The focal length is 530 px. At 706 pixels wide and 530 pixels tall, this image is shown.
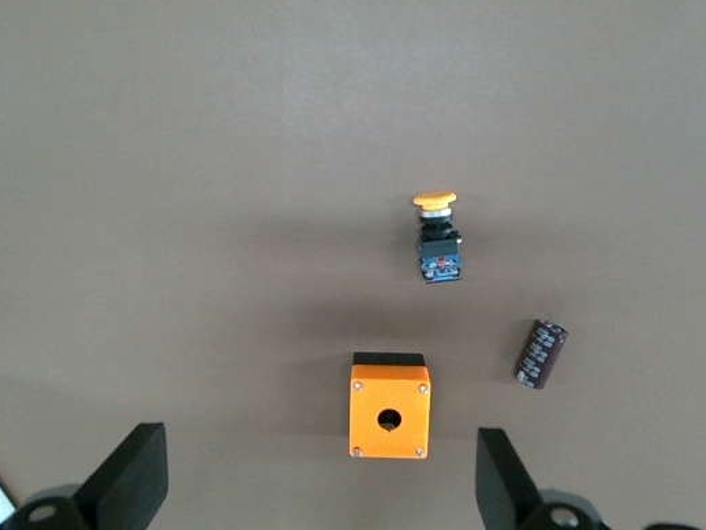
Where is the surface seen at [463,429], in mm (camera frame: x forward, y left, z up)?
(553, -115, -171)

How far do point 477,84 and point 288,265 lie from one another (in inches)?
9.58

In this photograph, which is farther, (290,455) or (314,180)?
(290,455)

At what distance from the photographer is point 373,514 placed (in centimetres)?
58.3

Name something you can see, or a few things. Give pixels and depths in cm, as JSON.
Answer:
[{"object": "dark capacitor", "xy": [542, 353], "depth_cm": 50.3}, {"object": "orange box", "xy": [388, 405], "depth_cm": 48.0}, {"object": "orange-capped button", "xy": [439, 239], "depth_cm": 47.8}]

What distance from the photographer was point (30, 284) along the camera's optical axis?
53.1cm

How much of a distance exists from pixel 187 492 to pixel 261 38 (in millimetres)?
475

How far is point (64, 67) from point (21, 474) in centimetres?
43.5

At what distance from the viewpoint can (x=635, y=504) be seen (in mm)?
568

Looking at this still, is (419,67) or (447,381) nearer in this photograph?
(419,67)

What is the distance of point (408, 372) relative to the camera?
493mm

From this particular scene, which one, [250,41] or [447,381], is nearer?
[250,41]

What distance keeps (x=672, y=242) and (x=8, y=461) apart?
0.72 meters

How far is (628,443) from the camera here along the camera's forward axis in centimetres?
55.0

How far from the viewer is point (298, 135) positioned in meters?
0.48

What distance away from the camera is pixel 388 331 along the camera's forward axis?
52.9 centimetres

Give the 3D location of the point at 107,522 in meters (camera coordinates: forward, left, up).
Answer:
(0.119, 0.054, -0.057)

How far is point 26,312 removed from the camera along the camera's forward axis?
1.766ft
